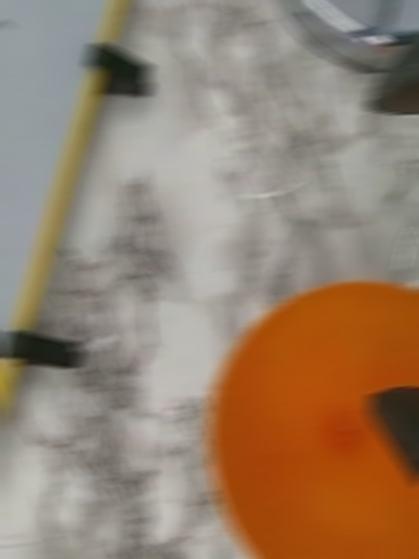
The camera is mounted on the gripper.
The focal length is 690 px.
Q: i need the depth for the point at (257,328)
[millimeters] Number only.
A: 188
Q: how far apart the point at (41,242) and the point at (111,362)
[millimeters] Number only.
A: 69
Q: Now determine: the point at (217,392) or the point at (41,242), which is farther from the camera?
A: point at (41,242)
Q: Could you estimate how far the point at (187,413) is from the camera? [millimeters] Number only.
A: 350
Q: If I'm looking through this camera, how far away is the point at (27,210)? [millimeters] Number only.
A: 341
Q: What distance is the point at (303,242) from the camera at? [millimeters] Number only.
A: 357
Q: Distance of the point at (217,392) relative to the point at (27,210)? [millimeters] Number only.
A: 190
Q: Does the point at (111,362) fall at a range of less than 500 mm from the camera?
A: yes
